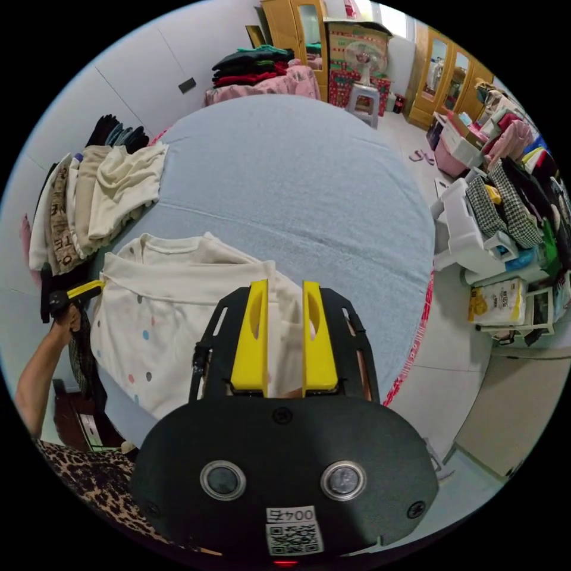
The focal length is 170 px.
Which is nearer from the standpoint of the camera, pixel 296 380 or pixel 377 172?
pixel 296 380

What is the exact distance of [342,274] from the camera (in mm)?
229

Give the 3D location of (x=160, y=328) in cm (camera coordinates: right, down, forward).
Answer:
(-21.2, 6.3, 22.8)

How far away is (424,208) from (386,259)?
15.1cm

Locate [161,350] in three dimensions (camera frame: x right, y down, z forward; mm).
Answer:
(-213, 101, 224)

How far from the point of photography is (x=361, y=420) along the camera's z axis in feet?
0.138

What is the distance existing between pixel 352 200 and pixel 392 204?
2.95 inches

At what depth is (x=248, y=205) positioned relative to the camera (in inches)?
10.58

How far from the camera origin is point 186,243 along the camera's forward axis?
268 millimetres

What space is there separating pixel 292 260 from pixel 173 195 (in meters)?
0.344

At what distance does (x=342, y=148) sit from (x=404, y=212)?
19.3 cm

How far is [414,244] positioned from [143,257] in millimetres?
535

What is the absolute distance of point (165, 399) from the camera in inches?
7.88

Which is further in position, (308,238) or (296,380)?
(308,238)

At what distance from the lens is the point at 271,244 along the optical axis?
0.821 ft

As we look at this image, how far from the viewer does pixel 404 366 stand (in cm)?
19.6

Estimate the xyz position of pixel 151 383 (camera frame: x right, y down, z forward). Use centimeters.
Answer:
(-24.1, 16.6, 20.8)

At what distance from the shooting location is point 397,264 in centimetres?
21.8

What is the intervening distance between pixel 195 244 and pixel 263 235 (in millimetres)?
127

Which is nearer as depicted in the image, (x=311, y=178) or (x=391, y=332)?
(x=391, y=332)

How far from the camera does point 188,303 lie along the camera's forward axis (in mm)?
228
